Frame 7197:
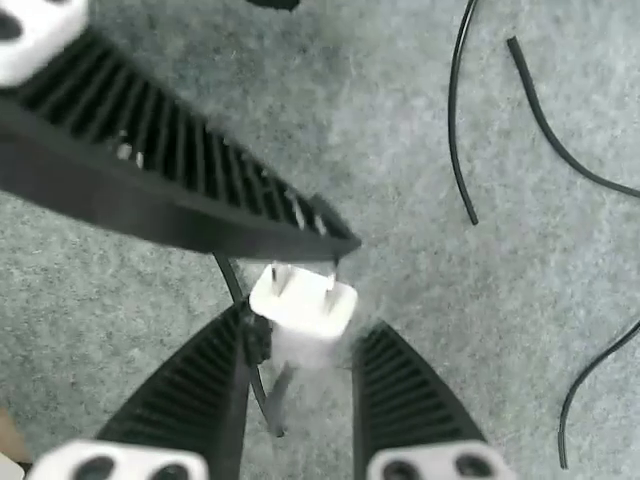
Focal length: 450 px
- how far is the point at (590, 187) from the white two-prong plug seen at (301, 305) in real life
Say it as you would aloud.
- Twenty-two centimetres.
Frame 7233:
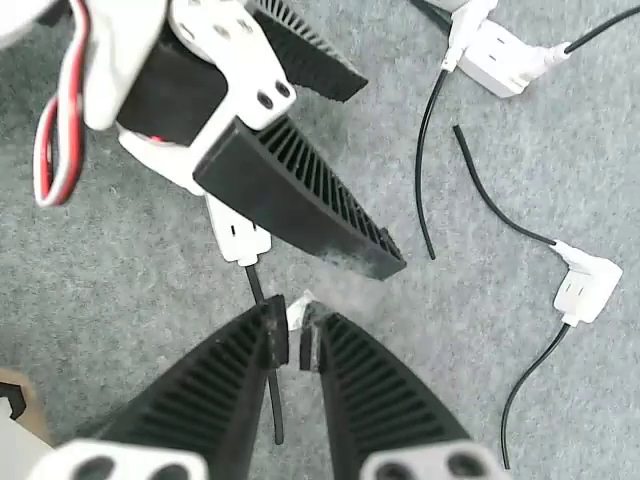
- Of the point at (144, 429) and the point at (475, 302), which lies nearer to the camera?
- The point at (144, 429).
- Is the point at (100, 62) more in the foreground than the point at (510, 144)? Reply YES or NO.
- YES.
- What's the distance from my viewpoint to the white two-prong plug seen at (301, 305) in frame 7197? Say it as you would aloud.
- Eleven centimetres.
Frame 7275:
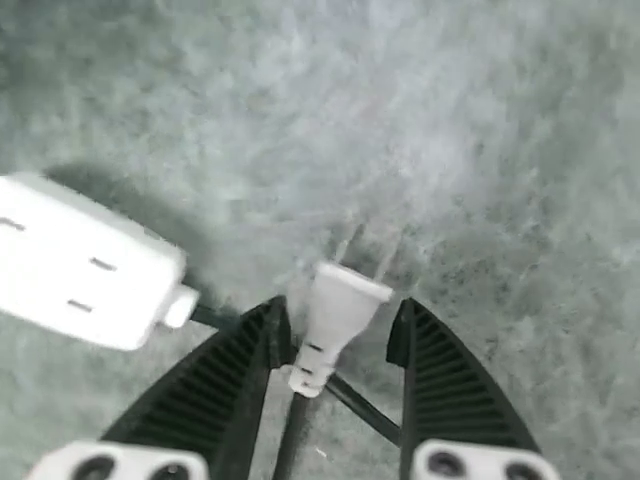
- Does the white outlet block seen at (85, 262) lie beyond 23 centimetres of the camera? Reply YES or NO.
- NO.
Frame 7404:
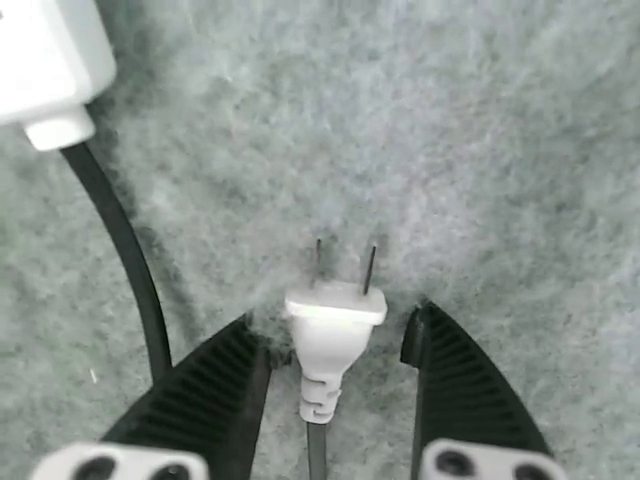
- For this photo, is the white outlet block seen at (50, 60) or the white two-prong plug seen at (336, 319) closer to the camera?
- The white outlet block.
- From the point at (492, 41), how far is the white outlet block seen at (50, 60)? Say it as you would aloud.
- Eight centimetres.
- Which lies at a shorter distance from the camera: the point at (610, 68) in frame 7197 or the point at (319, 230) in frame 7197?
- The point at (319, 230) in frame 7197.
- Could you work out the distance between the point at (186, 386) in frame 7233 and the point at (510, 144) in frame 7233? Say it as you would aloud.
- Thirty centimetres.
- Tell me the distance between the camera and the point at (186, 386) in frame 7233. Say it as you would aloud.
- Nine centimetres.
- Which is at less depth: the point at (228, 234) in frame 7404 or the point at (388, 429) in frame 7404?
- The point at (228, 234) in frame 7404.
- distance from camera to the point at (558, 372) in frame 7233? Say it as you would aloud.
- Thirty-eight centimetres.
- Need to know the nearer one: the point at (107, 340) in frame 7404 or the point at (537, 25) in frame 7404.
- The point at (537, 25) in frame 7404.
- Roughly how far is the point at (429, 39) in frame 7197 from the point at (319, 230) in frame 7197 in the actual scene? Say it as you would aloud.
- Sixteen centimetres.
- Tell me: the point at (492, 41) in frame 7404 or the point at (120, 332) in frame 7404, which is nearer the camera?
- The point at (492, 41) in frame 7404.
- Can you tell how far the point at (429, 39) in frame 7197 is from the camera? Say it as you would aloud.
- Twenty-one centimetres.
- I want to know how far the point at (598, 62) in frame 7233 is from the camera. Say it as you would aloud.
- Thirty-five centimetres.
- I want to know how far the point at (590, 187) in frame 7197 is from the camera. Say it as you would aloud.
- Twenty-six centimetres.
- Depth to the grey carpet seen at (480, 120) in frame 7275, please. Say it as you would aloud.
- Fourteen centimetres.
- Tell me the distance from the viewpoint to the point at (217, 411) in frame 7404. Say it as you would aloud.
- Nine centimetres.
